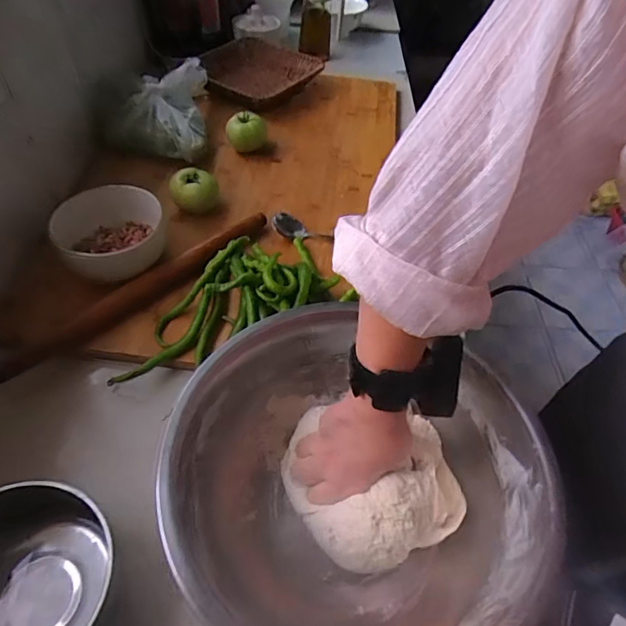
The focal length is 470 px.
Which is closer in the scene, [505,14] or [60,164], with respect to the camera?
[505,14]

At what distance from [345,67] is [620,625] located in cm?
116.7

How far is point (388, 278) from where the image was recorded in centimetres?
29.2

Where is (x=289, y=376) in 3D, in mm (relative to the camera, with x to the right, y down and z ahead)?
(-25, 69, 514)

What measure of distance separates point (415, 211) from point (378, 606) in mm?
353

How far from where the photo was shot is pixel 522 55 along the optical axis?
19.6 centimetres

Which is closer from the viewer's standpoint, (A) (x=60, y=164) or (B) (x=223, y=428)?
(B) (x=223, y=428)

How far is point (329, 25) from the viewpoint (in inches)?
44.83

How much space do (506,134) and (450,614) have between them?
0.394m

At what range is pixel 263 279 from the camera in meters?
0.560

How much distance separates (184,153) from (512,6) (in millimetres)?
663

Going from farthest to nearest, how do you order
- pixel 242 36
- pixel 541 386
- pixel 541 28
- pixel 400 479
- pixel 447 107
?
pixel 242 36 → pixel 541 386 → pixel 400 479 → pixel 447 107 → pixel 541 28

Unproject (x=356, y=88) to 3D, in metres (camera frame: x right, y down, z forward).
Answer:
(0.094, -0.487, 1.023)

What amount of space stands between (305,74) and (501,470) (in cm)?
90.4

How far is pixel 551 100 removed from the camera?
201 millimetres

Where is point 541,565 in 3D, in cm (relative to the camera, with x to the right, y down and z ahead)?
(16.5, 18.3, 34.1)

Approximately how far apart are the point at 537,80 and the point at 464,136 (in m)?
0.043

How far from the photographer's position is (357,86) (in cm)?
103.2

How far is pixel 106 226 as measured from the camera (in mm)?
663

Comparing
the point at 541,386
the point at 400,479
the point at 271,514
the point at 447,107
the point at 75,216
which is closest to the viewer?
the point at 447,107

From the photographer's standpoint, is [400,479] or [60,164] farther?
[60,164]

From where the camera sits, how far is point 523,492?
0.400m

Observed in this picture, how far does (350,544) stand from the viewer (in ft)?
1.323
